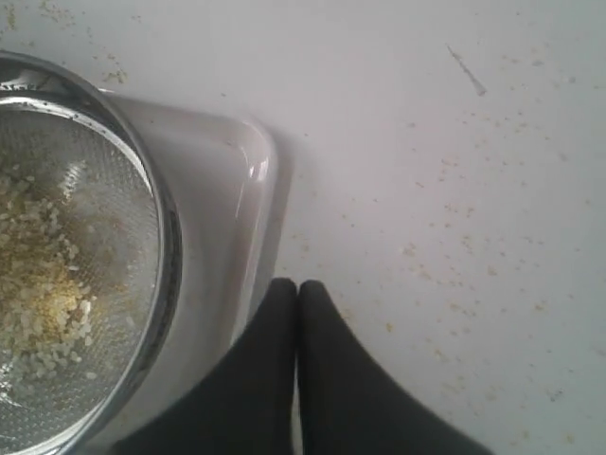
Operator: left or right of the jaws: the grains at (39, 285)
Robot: Left, no doubt.
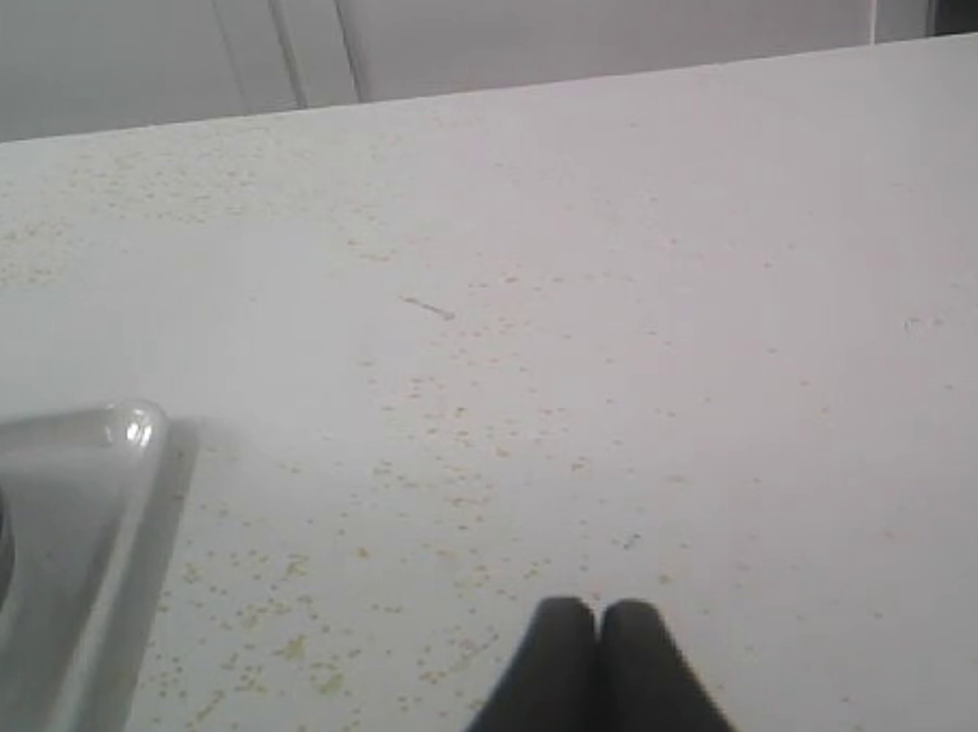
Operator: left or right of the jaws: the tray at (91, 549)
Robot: Left, no doubt.
